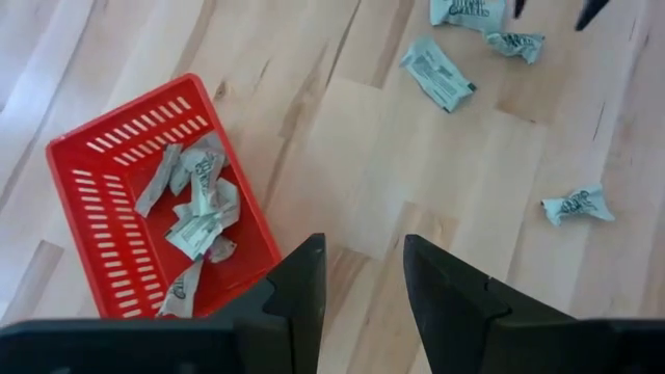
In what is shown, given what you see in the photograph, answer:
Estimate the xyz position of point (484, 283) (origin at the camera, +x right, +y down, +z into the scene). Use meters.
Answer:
(0.032, 0.020, 0.072)

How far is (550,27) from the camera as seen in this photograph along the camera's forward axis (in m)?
0.27

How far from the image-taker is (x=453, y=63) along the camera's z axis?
10.69 inches

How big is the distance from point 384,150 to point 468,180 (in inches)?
2.64

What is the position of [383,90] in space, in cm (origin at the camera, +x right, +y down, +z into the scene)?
(3.9, -8.0, 27.2)

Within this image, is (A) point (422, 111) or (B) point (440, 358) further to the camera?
(A) point (422, 111)

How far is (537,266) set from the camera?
0.793ft

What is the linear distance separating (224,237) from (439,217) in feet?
0.53

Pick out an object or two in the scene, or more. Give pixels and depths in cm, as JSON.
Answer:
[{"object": "basket", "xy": [156, 239], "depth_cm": 25.9}]

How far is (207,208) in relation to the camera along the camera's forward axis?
240mm

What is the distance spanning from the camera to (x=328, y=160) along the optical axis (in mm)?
265

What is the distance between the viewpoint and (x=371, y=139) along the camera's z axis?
0.27 metres

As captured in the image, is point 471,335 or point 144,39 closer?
point 471,335

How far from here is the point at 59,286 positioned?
0.859 feet

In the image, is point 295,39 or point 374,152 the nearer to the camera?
point 374,152

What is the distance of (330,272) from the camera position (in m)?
0.25

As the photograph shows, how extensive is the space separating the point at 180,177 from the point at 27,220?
13.9cm

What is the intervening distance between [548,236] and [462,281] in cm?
21.5
